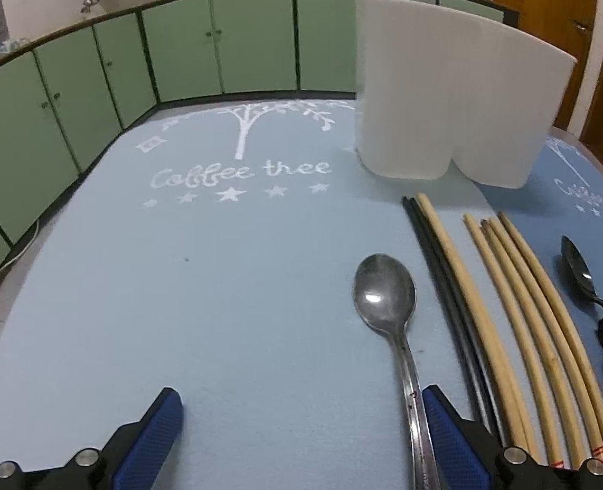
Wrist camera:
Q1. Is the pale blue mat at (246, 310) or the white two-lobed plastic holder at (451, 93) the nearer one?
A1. the pale blue mat

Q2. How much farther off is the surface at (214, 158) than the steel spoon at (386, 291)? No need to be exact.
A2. about 11cm

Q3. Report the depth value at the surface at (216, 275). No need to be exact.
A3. about 16cm

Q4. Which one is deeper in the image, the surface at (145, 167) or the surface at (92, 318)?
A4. the surface at (145, 167)

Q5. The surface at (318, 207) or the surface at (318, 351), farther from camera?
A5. the surface at (318, 207)

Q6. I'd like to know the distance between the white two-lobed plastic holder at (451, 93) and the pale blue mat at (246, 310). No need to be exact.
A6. about 17cm

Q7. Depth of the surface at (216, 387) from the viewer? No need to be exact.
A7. about 11cm

